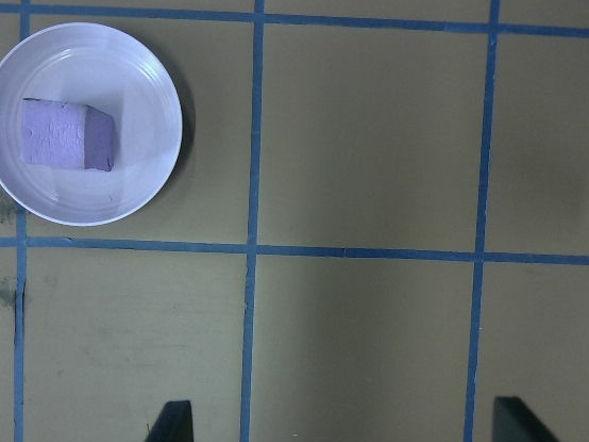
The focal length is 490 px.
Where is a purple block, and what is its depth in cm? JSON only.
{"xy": [67, 134], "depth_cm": 44.7}
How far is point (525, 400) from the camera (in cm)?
52.7
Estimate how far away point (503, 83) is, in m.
0.513
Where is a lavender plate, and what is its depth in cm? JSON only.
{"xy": [138, 179], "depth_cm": 50.7}
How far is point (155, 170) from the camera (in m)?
0.502
